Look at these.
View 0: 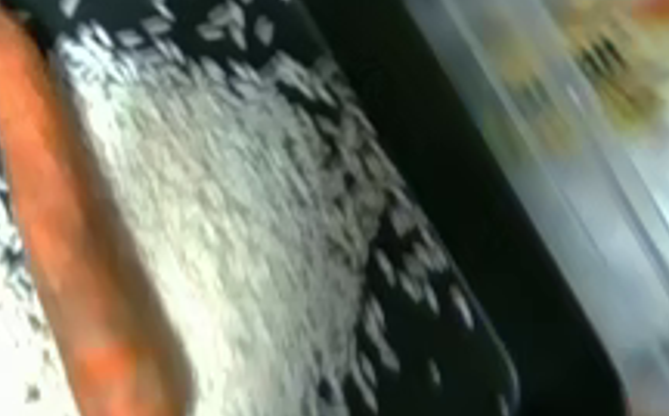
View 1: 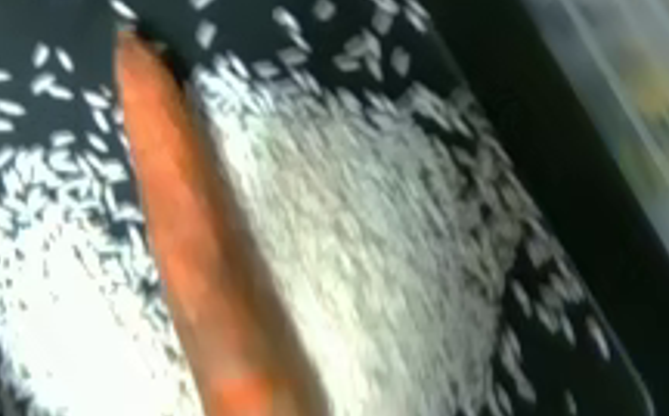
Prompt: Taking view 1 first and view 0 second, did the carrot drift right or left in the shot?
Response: left

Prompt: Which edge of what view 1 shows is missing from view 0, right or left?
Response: left

